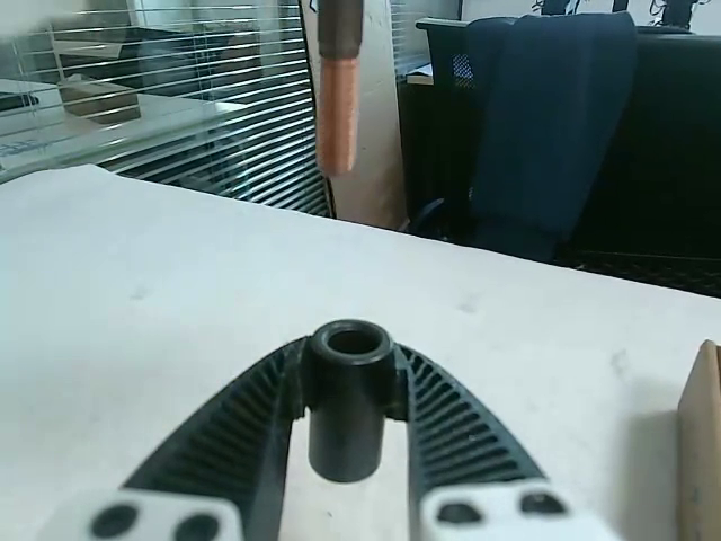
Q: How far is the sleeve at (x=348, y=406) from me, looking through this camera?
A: The z-distance from the camera to the sleeve at (x=348, y=406) is 12.4 cm.
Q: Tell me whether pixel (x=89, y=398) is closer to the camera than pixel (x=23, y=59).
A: Yes.
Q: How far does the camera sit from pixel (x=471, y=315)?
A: The camera's distance to pixel (x=471, y=315) comes out to 38.1 cm.
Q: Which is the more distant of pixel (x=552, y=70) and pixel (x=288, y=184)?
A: Of pixel (x=552, y=70) and pixel (x=288, y=184), the camera is farther from pixel (x=288, y=184).
